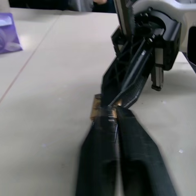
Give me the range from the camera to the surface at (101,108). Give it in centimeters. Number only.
8.9
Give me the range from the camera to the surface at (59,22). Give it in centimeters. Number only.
56.2
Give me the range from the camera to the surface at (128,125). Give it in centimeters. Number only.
7.4
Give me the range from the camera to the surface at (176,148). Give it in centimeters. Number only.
21.4
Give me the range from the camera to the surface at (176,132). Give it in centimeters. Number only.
23.3
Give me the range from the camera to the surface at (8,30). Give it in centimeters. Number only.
36.2
